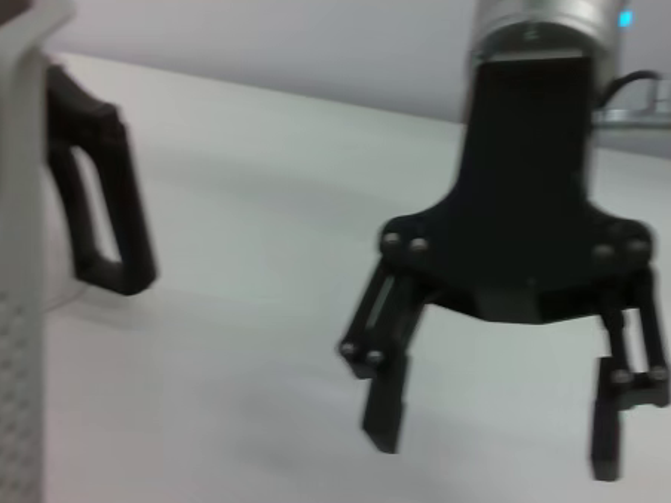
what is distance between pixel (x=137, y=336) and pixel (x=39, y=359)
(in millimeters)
roughly 183 mm
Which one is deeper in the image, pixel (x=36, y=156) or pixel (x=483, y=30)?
pixel (x=483, y=30)
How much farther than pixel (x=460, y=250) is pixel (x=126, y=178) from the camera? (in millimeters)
roughly 97 mm
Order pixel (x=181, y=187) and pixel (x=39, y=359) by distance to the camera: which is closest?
pixel (x=39, y=359)
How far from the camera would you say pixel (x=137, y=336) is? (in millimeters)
roughly 437 mm
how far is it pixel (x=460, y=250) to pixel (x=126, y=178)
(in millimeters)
roughly 169 mm
